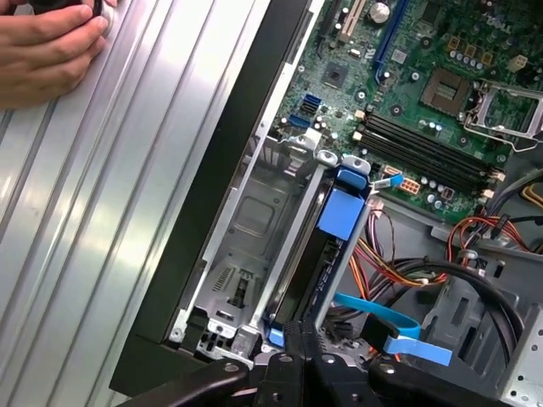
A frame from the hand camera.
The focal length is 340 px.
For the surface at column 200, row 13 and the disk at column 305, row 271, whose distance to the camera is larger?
The surface at column 200, row 13
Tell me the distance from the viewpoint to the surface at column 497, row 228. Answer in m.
Roughly 0.302 m
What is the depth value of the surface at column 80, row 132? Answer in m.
Roughly 0.357 m
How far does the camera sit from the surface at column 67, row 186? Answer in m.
Roughly 0.358 m
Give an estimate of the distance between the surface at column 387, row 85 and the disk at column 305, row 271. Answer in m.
Roughly 0.232 m
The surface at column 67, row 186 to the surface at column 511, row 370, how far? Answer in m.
Roughly 0.416 m
